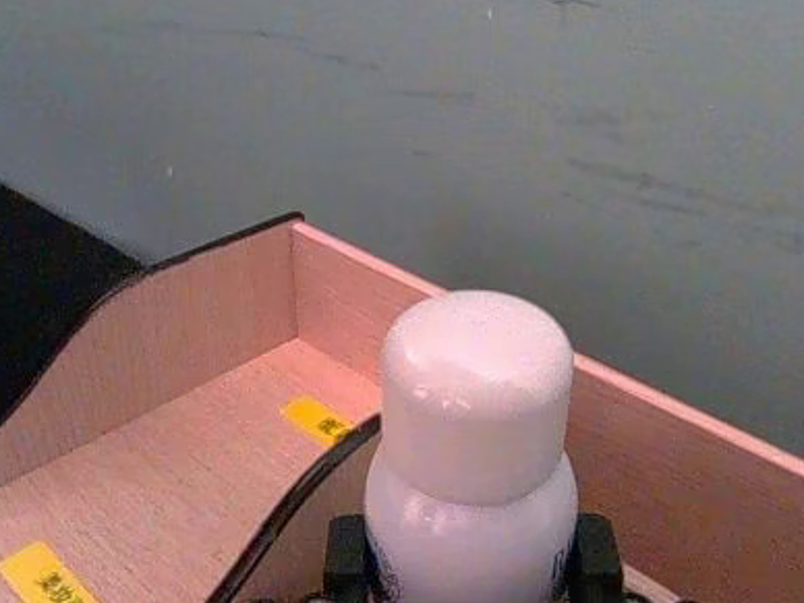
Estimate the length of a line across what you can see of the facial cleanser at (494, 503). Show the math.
Physical size ≈ 3.8 cm
Edges: (363, 503), (577, 503)
Size in pixels = 577 − 363 = 214 px
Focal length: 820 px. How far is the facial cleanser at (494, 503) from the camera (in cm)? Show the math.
Distance from the camera = focal length × physical size ÷ size in pixels = 820 × 3.8 ÷ 214 = 14.6 cm
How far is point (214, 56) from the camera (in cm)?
44.0
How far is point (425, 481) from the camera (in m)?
0.139
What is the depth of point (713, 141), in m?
0.282
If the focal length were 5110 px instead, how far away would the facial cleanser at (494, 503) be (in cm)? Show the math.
Distance from the camera = focal length × physical size ÷ size in pixels = 5110 × 3.8 ÷ 214 = 90.7 cm
